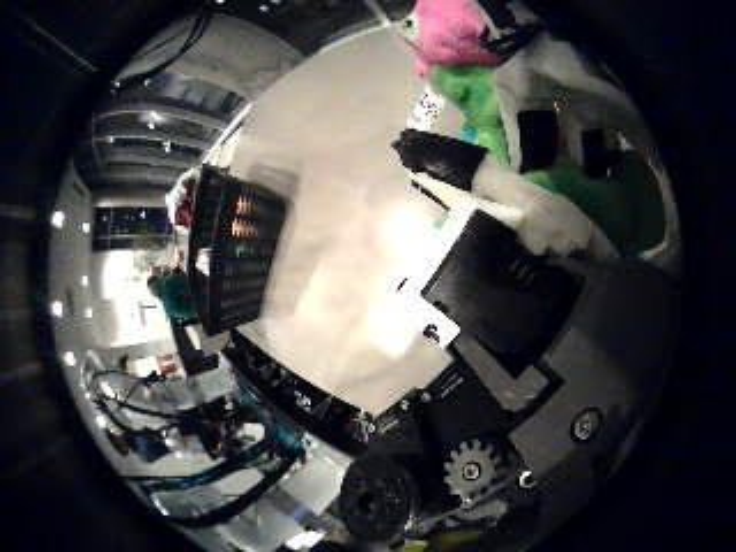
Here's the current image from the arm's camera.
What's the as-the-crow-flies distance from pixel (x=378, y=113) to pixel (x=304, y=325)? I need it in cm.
The distance is about 41 centimeters.

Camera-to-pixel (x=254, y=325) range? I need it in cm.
Looks like 42 centimeters.

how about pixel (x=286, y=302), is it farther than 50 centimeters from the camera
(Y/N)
N.

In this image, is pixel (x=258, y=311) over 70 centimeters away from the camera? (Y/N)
N.

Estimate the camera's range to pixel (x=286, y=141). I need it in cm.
Depth: 33 centimeters.

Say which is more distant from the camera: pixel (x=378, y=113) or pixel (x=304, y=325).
pixel (x=304, y=325)

